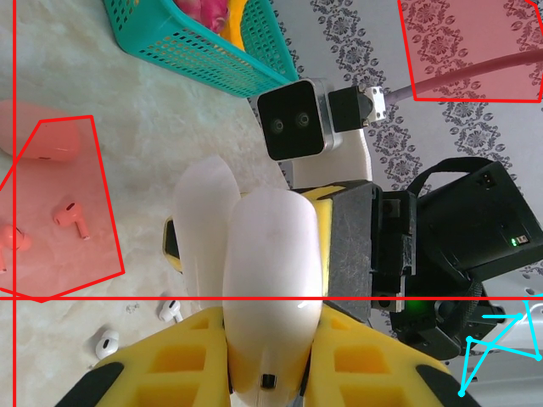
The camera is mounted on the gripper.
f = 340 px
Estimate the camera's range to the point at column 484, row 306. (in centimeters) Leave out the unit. 25.6
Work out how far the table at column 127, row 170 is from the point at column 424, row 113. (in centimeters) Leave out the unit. 53.3
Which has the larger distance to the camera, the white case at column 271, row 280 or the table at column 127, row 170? table
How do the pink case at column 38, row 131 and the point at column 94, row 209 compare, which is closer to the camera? pink case at column 38, row 131
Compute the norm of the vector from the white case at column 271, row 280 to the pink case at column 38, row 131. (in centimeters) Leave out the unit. 26.7
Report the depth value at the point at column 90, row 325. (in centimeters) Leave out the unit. 25.5
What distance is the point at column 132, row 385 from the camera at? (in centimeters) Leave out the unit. 5.6
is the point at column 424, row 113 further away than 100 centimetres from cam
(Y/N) N
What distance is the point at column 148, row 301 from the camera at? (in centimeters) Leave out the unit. 30.6
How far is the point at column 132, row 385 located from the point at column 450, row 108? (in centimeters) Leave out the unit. 67.9
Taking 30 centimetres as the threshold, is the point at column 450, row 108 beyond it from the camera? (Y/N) Y
